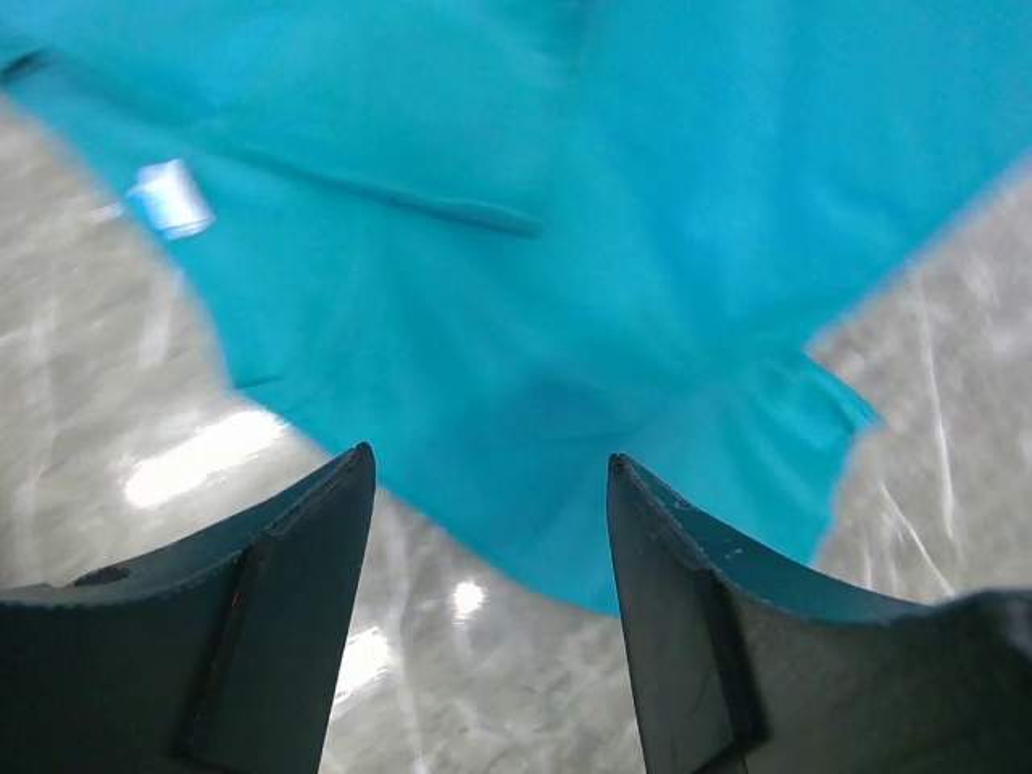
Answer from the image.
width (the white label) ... 0.024 metres.
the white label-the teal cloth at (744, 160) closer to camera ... The white label.
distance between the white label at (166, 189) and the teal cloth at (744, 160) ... 0.264 metres.
